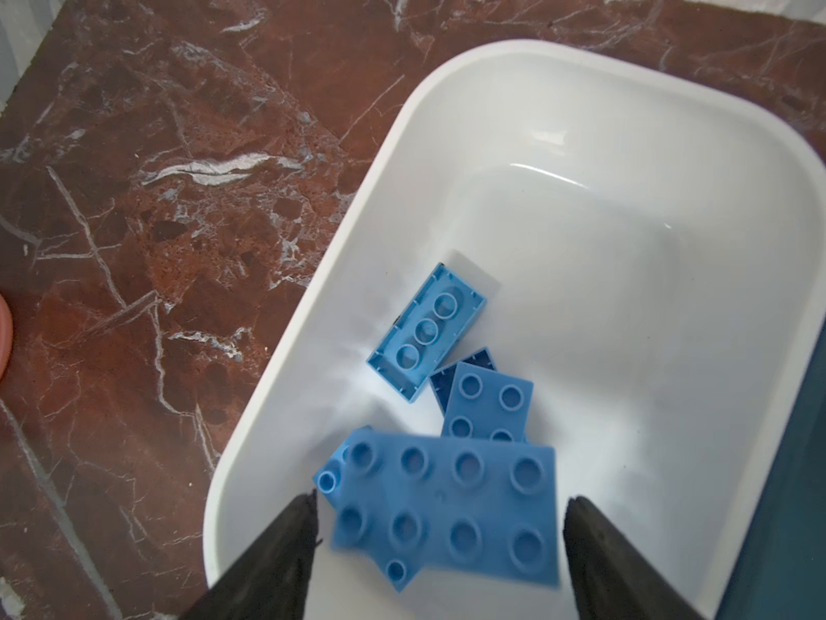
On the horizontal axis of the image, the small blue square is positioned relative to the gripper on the right.
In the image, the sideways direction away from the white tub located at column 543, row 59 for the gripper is left.
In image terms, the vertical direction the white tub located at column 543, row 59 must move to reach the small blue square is down.
